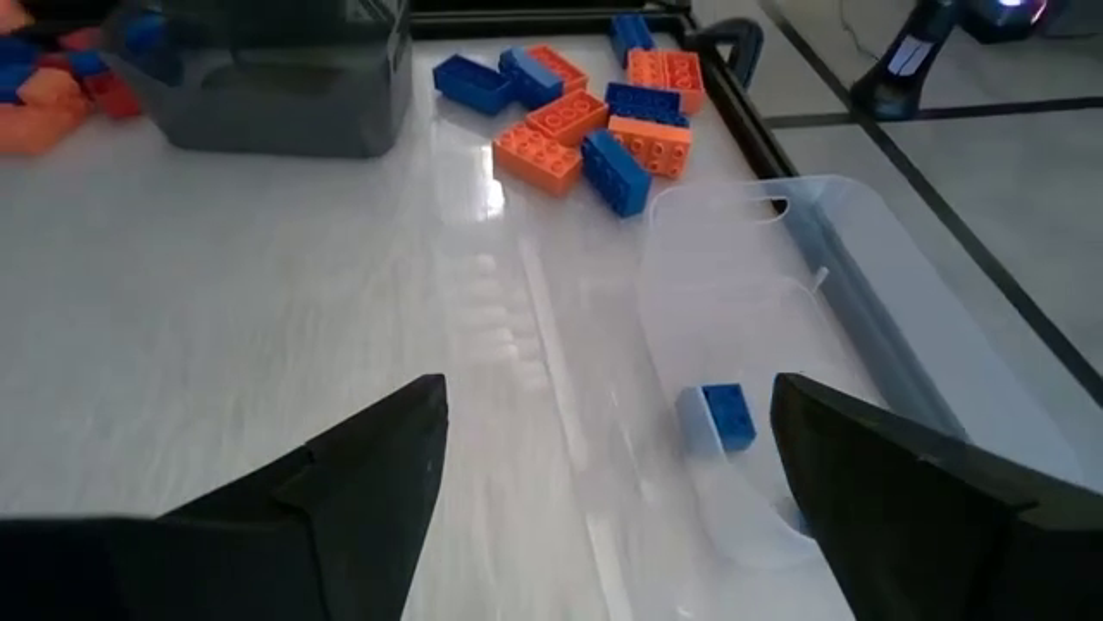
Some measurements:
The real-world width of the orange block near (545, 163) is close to 4 cm.
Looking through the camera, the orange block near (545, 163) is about 42 cm away.
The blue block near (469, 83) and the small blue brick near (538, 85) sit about 6 cm from each other.
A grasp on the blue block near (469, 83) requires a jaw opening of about 4 cm.
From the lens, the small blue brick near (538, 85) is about 46 cm away.
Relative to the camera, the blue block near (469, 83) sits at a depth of 47 cm.
